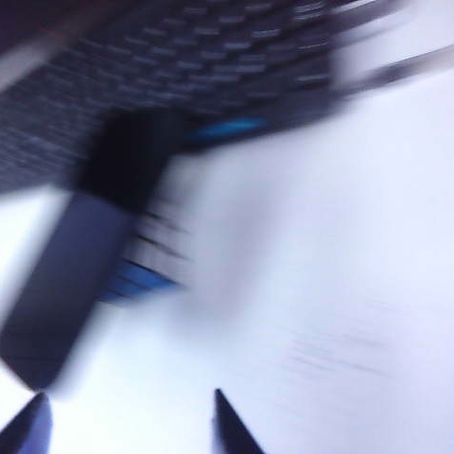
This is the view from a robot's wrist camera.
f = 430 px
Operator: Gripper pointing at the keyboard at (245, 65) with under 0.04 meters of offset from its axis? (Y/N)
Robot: N
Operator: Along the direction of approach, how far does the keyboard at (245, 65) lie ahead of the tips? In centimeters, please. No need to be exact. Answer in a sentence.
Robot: Moving straight along its axis, the tool tip reaches the level of the keyboard at (245, 65) after 23 centimeters.
